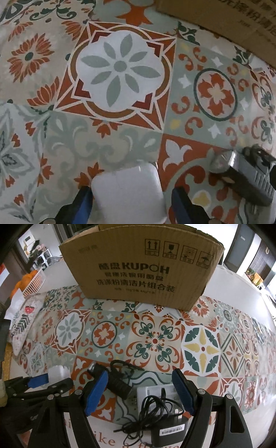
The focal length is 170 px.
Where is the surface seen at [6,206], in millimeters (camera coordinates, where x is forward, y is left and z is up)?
(106, 119, -78)

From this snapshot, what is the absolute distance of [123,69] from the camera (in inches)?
5.85

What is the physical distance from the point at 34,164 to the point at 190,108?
0.460ft

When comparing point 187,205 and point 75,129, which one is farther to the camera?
point 75,129

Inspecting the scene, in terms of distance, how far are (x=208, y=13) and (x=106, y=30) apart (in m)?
0.103

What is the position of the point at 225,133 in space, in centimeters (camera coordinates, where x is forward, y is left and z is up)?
(14.6, -8.1, -1.7)

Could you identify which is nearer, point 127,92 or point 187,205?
point 187,205

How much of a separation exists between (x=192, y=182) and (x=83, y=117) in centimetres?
10.5

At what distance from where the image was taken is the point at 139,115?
0.140 metres

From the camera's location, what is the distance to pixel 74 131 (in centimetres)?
13.1

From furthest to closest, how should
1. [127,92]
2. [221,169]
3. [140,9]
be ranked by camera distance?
[140,9], [127,92], [221,169]

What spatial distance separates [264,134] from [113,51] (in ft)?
0.579

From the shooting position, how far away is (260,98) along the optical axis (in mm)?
164

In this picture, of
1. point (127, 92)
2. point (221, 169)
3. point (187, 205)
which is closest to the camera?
point (187, 205)

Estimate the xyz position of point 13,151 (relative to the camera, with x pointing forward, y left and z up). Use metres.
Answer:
(0.120, 0.108, -0.029)

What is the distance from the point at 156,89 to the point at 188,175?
7.6 cm

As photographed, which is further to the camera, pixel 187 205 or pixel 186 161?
pixel 186 161

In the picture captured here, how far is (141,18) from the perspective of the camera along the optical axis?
6.58 inches

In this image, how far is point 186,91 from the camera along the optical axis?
151 millimetres

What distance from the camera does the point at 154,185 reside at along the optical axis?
100 millimetres

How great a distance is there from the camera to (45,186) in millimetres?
116

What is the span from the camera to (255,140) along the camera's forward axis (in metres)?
0.149

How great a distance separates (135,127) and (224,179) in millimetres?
87
